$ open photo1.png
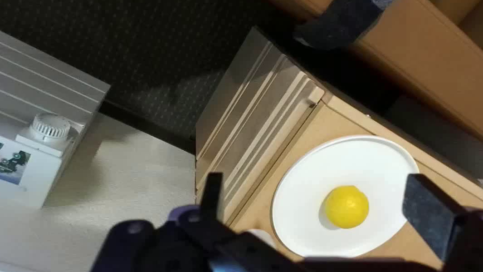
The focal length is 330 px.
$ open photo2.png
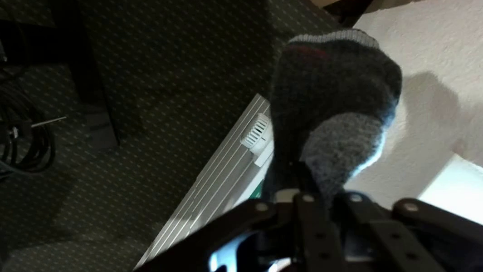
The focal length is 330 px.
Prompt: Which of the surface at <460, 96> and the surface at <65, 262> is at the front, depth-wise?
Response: surface at <460, 96>

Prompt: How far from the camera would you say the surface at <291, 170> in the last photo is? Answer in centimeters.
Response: 16.8

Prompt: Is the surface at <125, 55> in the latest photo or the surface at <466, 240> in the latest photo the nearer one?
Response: surface at <466, 240> in the latest photo

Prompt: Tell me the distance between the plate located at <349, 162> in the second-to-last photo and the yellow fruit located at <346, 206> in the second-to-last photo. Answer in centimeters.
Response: 7.5

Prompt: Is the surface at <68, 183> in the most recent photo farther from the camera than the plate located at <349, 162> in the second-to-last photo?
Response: yes

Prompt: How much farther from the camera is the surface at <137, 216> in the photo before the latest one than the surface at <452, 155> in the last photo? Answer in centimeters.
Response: 42.8

